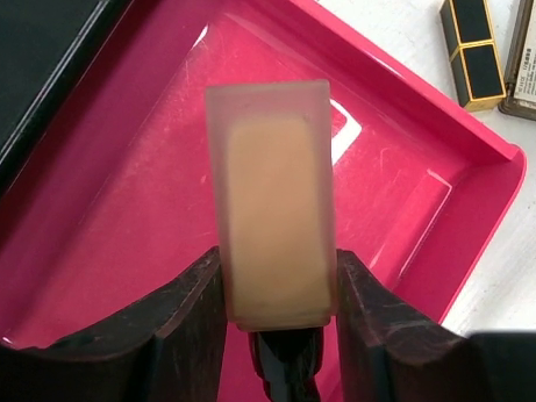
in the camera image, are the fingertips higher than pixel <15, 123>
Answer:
No
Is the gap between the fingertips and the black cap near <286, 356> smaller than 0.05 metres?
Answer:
Yes
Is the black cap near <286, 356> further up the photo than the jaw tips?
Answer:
No
